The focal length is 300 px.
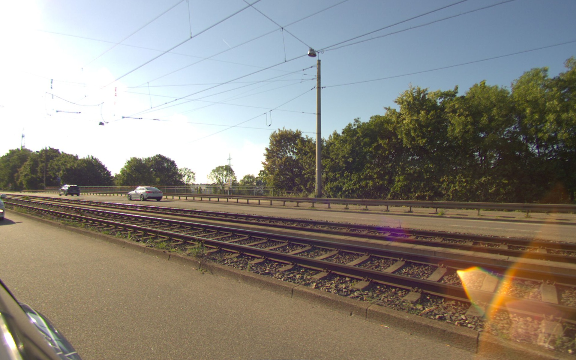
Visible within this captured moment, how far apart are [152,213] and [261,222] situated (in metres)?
5.96

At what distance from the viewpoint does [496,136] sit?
59.8 feet

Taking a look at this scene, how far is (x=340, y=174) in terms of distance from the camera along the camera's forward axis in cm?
2471

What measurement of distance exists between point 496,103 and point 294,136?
726 inches

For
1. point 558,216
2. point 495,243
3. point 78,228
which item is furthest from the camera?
point 558,216

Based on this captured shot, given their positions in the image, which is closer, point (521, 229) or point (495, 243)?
point (495, 243)

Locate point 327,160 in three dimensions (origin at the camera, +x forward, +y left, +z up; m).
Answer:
(26.77, -3.90, 1.60)

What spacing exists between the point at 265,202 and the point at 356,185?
8.94 m

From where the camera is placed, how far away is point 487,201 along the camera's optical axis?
18080mm

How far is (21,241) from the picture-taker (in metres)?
8.09

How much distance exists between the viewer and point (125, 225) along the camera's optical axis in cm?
1106

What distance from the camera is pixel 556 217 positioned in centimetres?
1448

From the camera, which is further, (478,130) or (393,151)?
(393,151)

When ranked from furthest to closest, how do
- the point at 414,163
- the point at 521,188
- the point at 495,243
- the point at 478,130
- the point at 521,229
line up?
the point at 414,163, the point at 478,130, the point at 521,188, the point at 521,229, the point at 495,243

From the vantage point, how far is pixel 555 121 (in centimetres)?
1654

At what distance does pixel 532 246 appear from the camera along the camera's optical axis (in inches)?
259

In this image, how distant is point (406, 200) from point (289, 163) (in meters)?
12.5

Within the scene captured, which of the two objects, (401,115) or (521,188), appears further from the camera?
(401,115)

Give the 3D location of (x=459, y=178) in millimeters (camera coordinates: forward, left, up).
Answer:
(19052, -11196, 12)

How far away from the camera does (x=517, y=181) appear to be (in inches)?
711

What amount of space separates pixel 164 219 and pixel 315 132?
55.4ft

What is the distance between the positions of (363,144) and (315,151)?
442cm

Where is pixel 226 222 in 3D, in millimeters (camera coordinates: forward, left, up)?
(10873, 2078, -1548)
